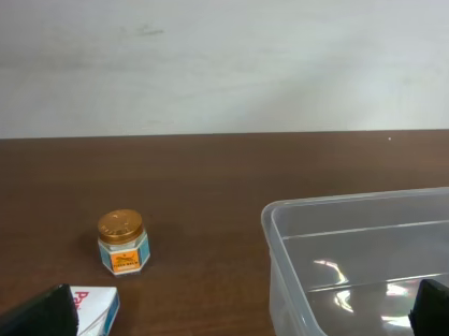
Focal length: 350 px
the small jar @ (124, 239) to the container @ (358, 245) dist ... 20.2 cm
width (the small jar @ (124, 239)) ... 4.1 cm
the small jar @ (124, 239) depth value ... 30.5 cm
